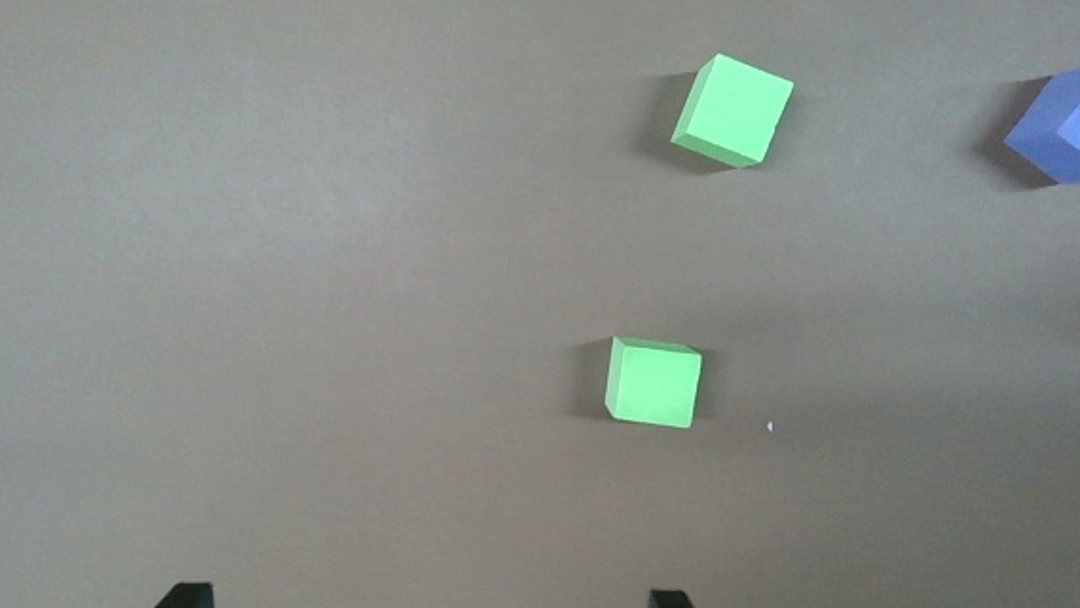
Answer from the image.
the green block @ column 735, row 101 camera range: 53.7 centimeters
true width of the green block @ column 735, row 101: 6.5 centimeters
